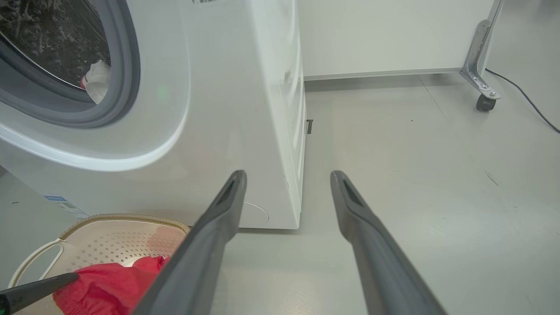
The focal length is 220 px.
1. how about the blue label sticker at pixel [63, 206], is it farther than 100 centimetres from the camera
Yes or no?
No
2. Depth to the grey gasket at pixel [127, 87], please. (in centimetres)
Approximately 22.5 centimetres.
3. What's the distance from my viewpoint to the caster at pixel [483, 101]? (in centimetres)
It's 56.2 centimetres away.
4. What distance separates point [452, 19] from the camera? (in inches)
About 21.8 inches.
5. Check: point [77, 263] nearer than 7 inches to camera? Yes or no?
No
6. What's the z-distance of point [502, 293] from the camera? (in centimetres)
The camera is 28.9 centimetres from point [502, 293].
